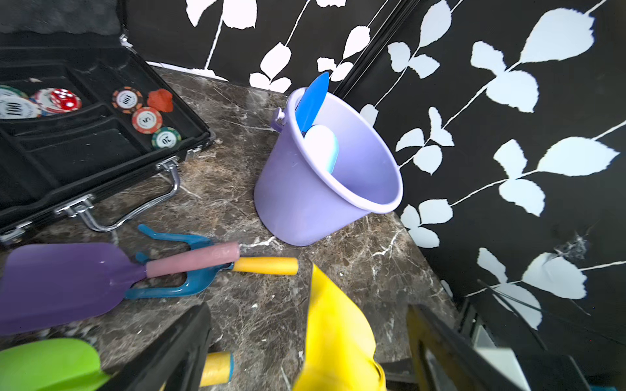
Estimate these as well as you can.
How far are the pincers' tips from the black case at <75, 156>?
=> I estimate 34.0cm.
